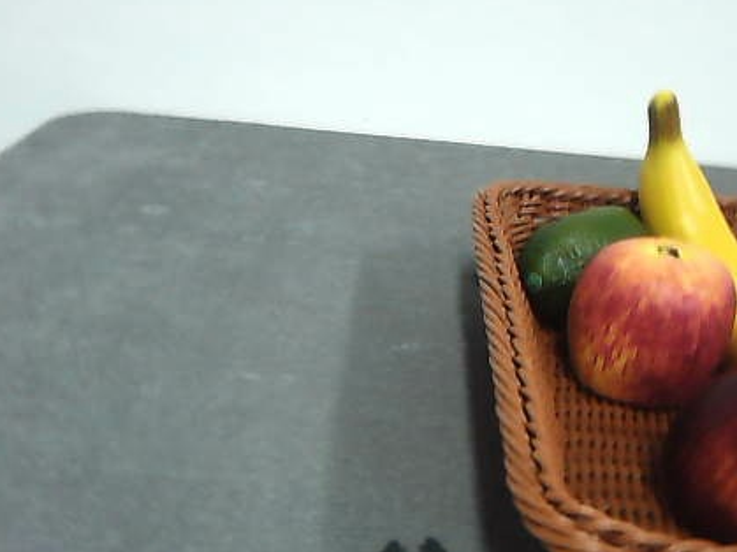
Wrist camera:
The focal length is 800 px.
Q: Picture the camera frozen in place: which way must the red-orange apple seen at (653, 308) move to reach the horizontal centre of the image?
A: left
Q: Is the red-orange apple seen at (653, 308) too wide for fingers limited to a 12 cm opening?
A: no
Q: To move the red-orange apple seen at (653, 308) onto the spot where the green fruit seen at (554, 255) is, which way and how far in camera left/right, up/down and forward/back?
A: 3 cm left, 3 cm up, 6 cm forward
